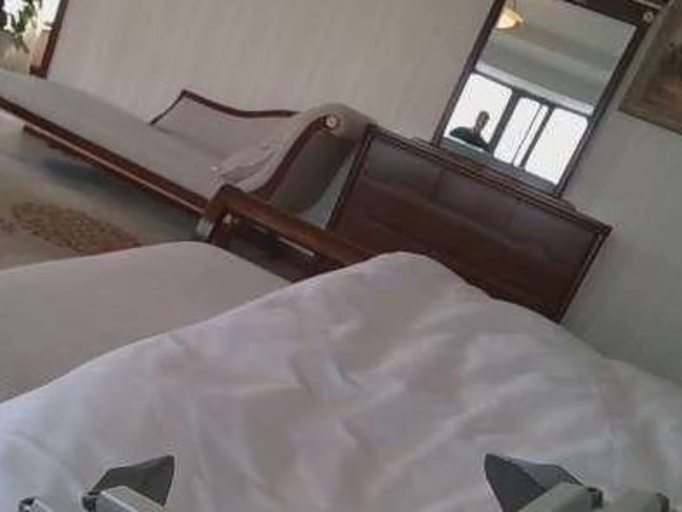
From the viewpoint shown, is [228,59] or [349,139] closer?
[349,139]

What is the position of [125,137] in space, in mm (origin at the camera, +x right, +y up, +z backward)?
(-1010, 550, -3199)

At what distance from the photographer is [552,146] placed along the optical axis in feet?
11.04

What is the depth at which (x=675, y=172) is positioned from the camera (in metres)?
3.27

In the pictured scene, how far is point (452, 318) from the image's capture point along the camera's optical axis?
1217 mm

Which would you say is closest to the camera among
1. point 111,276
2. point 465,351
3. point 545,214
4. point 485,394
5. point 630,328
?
point 485,394

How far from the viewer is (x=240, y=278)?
154.8cm

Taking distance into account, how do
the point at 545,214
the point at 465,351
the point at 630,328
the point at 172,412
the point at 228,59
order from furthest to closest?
the point at 228,59 > the point at 630,328 > the point at 545,214 > the point at 465,351 > the point at 172,412

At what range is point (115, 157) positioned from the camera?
3.14 metres

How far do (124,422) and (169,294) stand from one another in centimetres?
88.8

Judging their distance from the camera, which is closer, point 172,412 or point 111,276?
point 172,412

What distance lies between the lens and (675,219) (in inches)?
129.13

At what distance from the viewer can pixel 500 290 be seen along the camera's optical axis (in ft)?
10.01

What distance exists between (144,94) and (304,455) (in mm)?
3671

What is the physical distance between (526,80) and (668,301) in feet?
4.05

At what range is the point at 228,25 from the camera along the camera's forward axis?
3728 millimetres

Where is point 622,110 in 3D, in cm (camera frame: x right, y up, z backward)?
(128.4, 66.2, -329.5)

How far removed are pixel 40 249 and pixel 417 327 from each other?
1.79 meters

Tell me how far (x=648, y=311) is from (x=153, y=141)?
2513 millimetres

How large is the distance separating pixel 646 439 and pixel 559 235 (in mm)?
2068

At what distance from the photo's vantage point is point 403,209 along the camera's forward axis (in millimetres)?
3121

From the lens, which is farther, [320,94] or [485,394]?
[320,94]

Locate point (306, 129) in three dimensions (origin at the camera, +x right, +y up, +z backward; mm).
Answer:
(-152, 532, -2952)
